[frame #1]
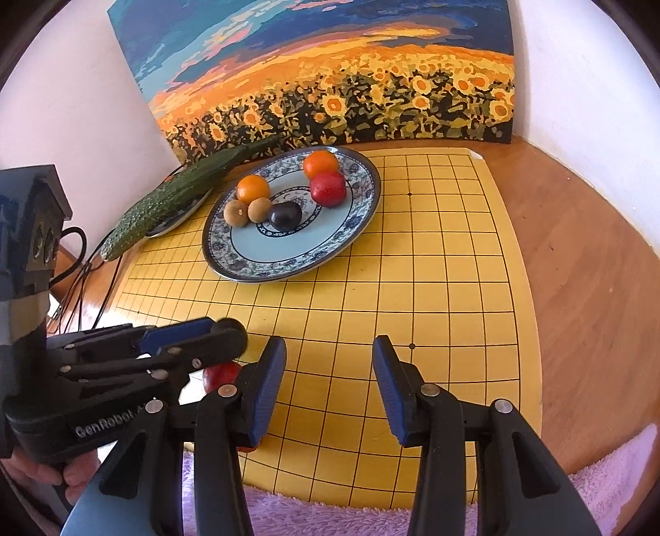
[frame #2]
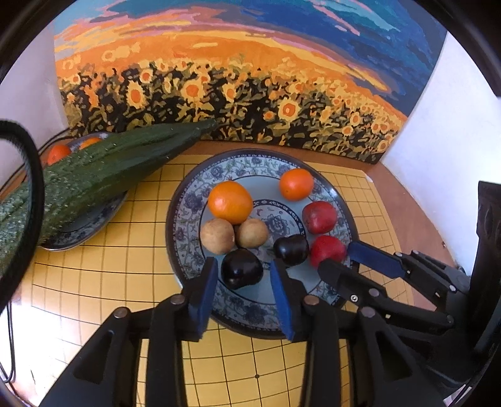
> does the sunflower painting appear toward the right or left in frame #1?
left
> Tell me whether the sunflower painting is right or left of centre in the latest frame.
right
